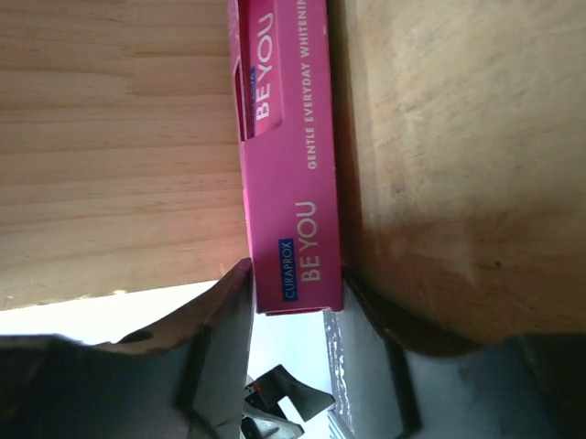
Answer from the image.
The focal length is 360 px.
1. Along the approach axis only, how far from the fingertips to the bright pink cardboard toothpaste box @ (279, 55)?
4 centimetres.
